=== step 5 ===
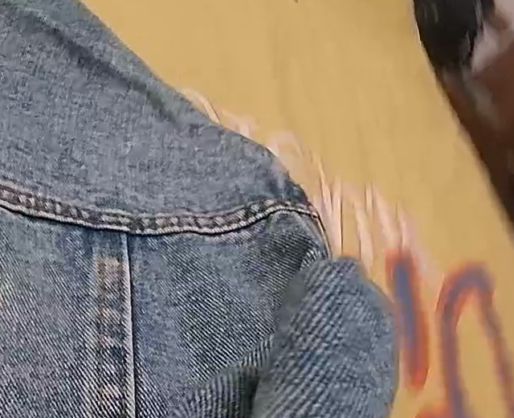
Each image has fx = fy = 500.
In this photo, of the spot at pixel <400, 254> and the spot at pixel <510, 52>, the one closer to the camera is the spot at pixel <400, 254>.
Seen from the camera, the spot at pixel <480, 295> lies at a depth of 438 mm.
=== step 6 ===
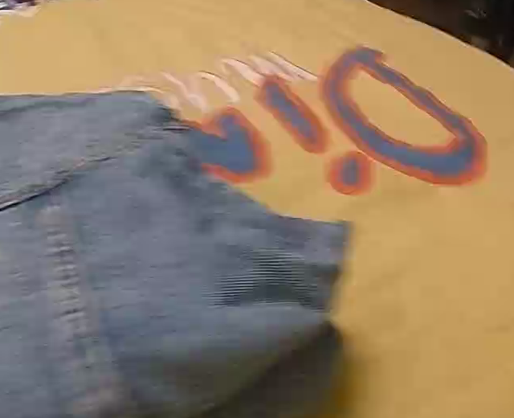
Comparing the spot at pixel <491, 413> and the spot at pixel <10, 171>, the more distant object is the spot at pixel <10, 171>.
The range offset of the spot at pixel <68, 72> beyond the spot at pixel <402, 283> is 259 mm.
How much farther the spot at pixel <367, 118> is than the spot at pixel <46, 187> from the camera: 173 mm.
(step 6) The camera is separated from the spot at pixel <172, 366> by 145 mm.
